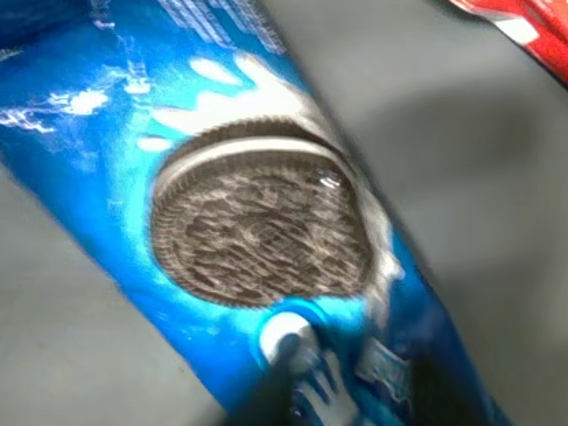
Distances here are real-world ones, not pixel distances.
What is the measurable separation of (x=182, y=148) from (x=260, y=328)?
0.042m

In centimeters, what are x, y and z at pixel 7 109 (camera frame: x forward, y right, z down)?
(9.4, -5.3, -2.0)

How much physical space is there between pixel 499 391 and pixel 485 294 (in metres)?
0.032

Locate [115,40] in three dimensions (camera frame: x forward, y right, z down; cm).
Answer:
(9.2, -3.3, -3.4)

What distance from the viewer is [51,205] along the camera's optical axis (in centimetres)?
10.1

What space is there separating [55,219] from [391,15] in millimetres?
88

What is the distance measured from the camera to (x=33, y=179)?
3.90 inches

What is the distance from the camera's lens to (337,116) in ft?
0.349

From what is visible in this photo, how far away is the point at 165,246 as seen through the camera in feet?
0.321

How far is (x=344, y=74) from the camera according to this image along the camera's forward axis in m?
0.105

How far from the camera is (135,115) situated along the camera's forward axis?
3.70 inches

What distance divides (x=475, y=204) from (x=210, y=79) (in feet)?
0.241

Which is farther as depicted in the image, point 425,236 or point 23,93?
point 425,236

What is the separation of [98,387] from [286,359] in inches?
1.86

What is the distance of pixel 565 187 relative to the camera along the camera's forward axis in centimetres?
11.5

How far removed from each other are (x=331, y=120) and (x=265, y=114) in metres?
0.019

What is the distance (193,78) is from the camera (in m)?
0.094

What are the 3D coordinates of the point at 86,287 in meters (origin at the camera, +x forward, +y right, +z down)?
(0.105, -0.043, 0.016)

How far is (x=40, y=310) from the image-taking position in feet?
0.343
